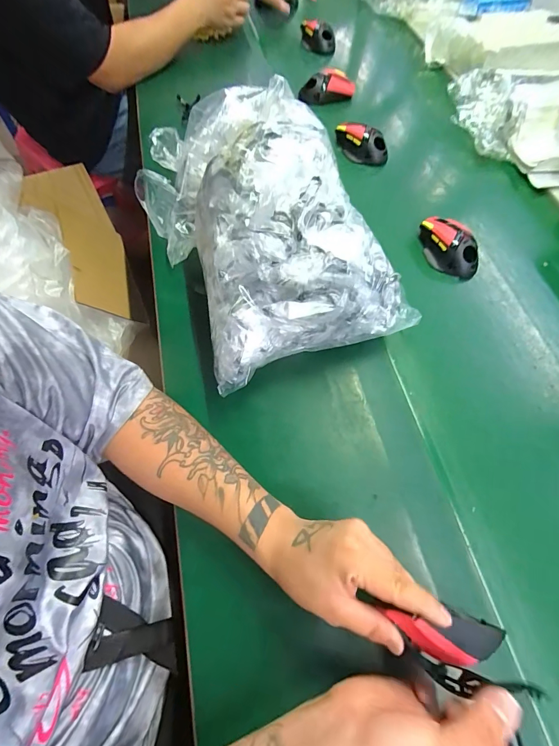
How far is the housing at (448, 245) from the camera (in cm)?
55.8
